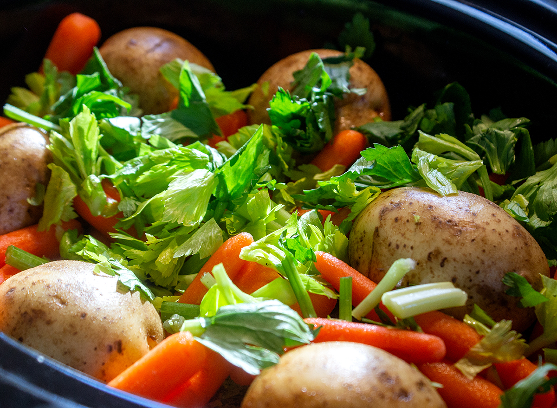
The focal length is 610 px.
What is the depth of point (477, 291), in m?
0.240
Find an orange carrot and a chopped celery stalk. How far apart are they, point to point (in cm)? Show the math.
Orange carrot: pixel (382, 339), depth: about 22.9 cm
Chopped celery stalk: pixel (423, 299), depth: about 22.8 cm
Gap in the image plane: about 2.1 cm
Depth gap = 22.9 - 22.8 = 0.1 cm
Total distance = sqrt(gap in the image plane^2 + depth gap^2) = sqrt(2.1^2 + 0.1^2) = 2.1 cm
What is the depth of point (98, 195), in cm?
29.6
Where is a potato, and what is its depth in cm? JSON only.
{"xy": [449, 247], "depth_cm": 24.2}
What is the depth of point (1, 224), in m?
0.300
